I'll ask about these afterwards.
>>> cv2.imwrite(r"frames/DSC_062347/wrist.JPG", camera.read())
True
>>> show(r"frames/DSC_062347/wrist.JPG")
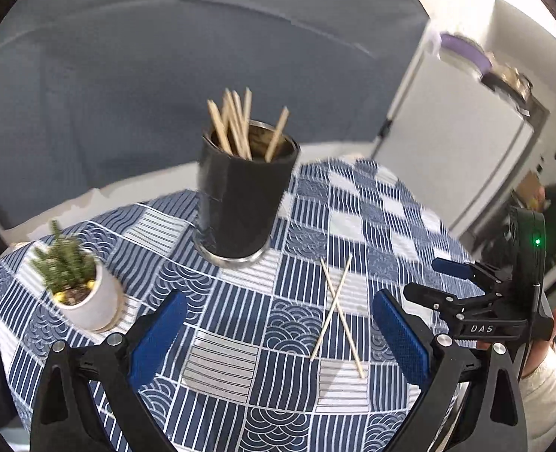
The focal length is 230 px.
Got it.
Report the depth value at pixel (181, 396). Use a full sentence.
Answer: Pixel (181, 396) appears at a camera distance of 0.175 m.
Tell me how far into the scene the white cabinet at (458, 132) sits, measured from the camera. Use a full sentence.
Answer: In camera coordinates, the white cabinet at (458, 132) has a depth of 0.610 m.
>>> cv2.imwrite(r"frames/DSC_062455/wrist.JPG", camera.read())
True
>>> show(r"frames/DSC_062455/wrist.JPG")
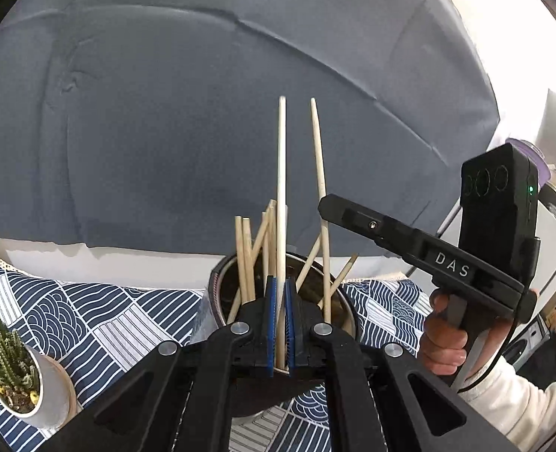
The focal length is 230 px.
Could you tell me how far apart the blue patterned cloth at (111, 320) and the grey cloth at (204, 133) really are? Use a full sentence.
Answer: In the real scene, the blue patterned cloth at (111, 320) and the grey cloth at (204, 133) are separated by 0.239 m, point to point.
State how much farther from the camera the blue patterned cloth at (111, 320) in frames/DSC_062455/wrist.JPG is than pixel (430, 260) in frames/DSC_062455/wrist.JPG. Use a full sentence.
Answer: How much farther the blue patterned cloth at (111, 320) in frames/DSC_062455/wrist.JPG is than pixel (430, 260) in frames/DSC_062455/wrist.JPG from the camera: 0.096 m.
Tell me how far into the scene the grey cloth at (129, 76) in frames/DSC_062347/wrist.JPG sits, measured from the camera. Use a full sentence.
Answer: The camera's distance to the grey cloth at (129, 76) in frames/DSC_062347/wrist.JPG comes out to 0.224 m.
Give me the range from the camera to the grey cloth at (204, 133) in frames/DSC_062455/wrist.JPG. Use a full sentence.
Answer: The camera is separated from the grey cloth at (204, 133) in frames/DSC_062455/wrist.JPG by 0.225 m.
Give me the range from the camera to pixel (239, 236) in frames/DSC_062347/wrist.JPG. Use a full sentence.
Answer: Pixel (239, 236) in frames/DSC_062347/wrist.JPG appears at a camera distance of 0.273 m.
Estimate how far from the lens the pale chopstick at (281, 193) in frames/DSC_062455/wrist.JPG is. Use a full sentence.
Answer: Seen from the camera, the pale chopstick at (281, 193) in frames/DSC_062455/wrist.JPG lies at a depth of 0.141 m.
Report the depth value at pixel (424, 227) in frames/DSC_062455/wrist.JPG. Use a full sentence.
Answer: Seen from the camera, pixel (424, 227) in frames/DSC_062455/wrist.JPG lies at a depth of 0.605 m.
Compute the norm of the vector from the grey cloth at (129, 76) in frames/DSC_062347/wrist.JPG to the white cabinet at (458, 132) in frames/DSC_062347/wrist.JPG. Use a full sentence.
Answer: Taking depth into account, the grey cloth at (129, 76) in frames/DSC_062347/wrist.JPG and the white cabinet at (458, 132) in frames/DSC_062347/wrist.JPG are 0.976 m apart.
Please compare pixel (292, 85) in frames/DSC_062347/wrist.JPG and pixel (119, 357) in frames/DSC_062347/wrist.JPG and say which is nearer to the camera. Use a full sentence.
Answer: Measured from the camera, the closer of pixel (292, 85) in frames/DSC_062347/wrist.JPG and pixel (119, 357) in frames/DSC_062347/wrist.JPG is pixel (119, 357) in frames/DSC_062347/wrist.JPG.
